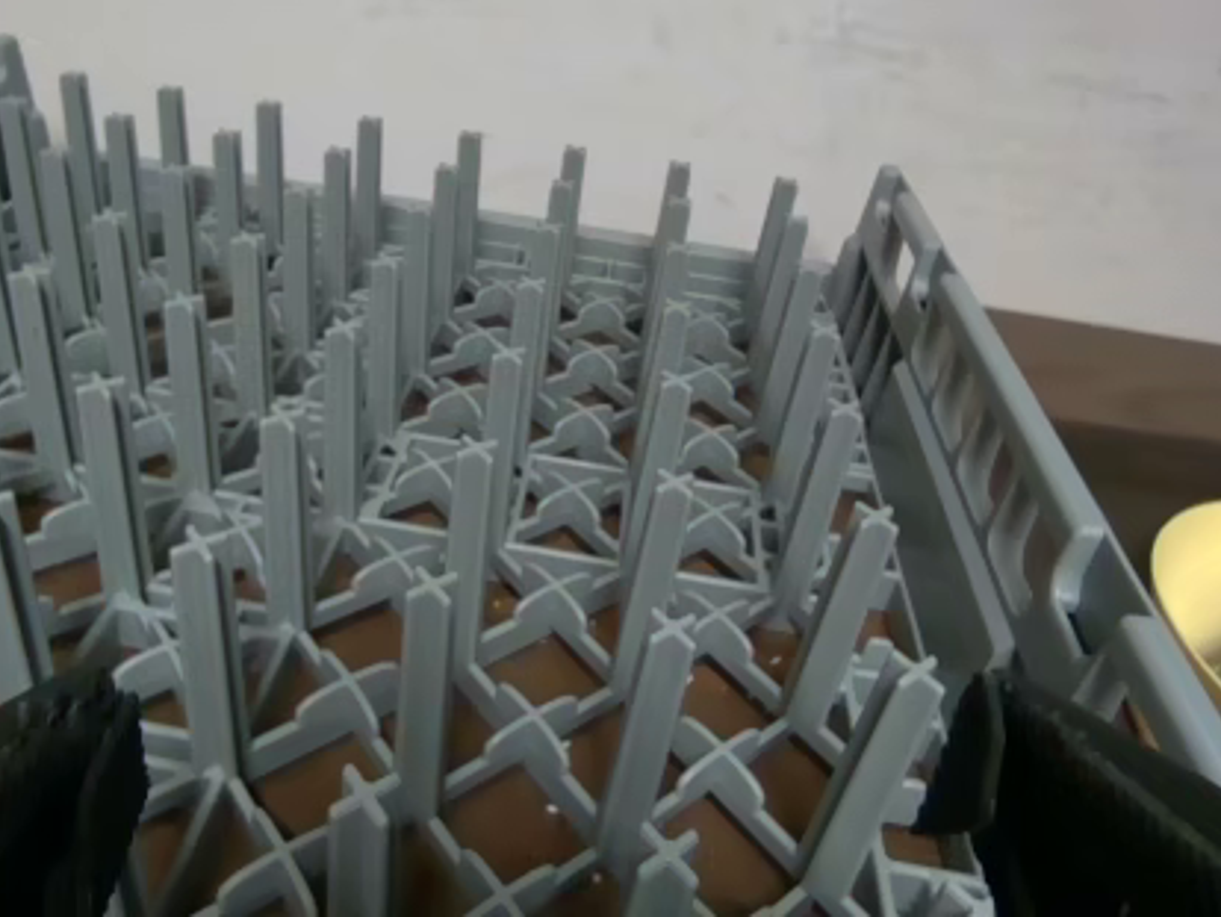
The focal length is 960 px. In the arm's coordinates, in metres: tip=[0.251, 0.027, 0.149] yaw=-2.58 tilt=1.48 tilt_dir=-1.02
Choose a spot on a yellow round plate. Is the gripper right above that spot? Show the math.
Yellow round plate: pixel (1219, 579)
Where the gripper would land: below the picture
Error right in the picture ≈ 0.290 m
Error up in the picture ≈ 0.219 m
Picture right, in the arm's axes = (cos(yaw), sin(yaw)) = (cos(-2.58), sin(-2.58)) = (-0.846, -0.533)
Picture up, in the arm's axes = (-sin(yaw), cos(yaw)) = (0.533, -0.846)
Move = error right × picture right + error up × picture up = 0.290 × (-0.846, -0.533) + 0.219 × (0.533, -0.846) = (-0.129, -0.340) m
Goal = tip + move = (0.251, 0.027) + (-0.129, -0.340) = (0.122, -0.313) m
Distance to move = √((-0.129)² + (-0.340)²) = 0.364 m
Lined up (within 0.02 m)? 0.364 ≥ 0.02, so no
